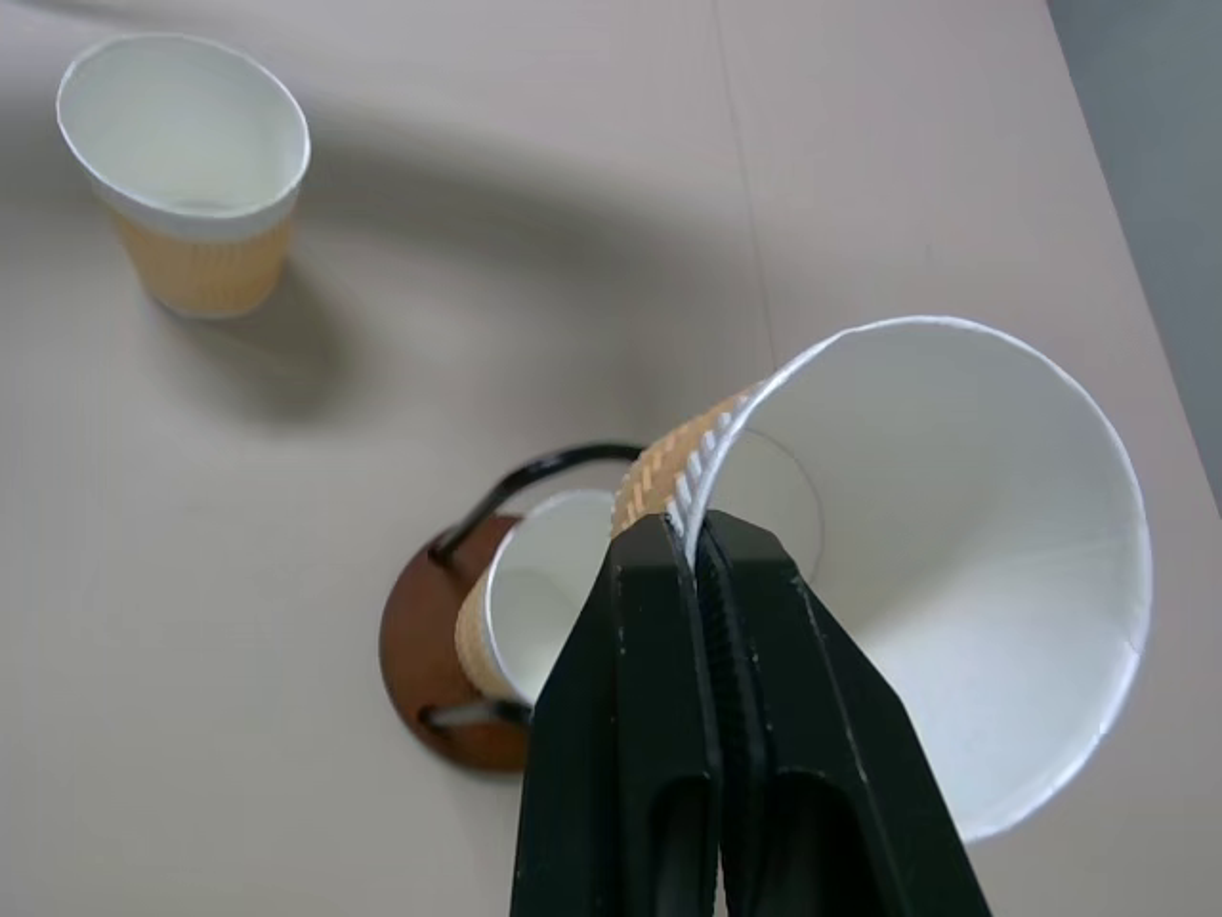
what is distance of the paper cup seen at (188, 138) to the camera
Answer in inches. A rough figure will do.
11 inches
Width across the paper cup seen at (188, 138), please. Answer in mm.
73 millimeters
